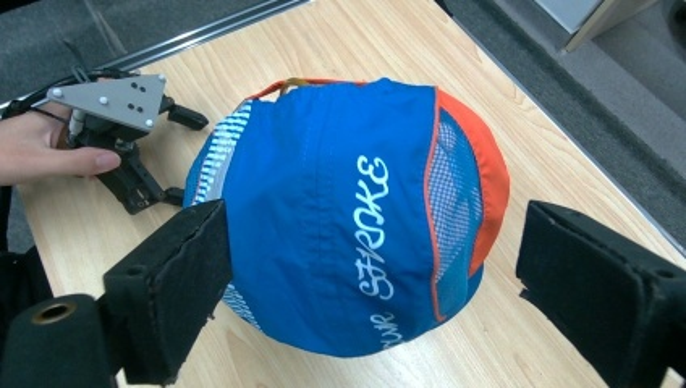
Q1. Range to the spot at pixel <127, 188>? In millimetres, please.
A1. approximately 323 millimetres

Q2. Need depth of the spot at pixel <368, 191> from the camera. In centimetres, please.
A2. approximately 13.6 centimetres

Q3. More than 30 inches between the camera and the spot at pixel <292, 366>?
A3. no

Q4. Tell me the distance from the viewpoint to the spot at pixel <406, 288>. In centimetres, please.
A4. approximately 14.4 centimetres

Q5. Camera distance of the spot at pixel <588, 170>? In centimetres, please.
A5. approximately 44.3 centimetres

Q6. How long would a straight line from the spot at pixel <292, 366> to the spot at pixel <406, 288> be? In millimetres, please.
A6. approximately 238 millimetres

